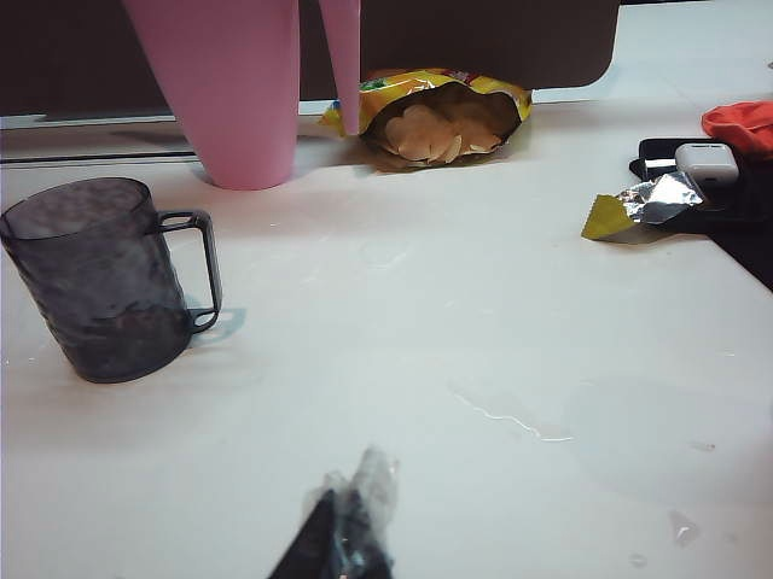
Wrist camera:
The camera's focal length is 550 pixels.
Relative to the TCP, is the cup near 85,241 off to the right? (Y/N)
N
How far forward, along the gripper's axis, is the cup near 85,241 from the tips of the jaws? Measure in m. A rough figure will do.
0.18 metres
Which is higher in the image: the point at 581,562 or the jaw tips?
the jaw tips
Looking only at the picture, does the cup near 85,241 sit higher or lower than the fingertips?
higher
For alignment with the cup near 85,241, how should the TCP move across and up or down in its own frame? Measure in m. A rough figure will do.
left: 0.15 metres, down: 0.04 metres
